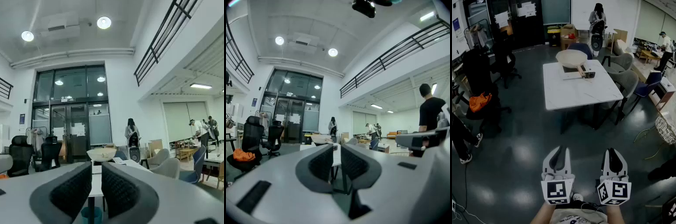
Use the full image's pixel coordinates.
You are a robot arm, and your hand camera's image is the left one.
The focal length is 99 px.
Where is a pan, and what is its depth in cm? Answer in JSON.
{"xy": [102, 154], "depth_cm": 75.4}
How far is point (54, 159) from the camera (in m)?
1.875
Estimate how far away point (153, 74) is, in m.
2.559
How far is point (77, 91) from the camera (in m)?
4.300
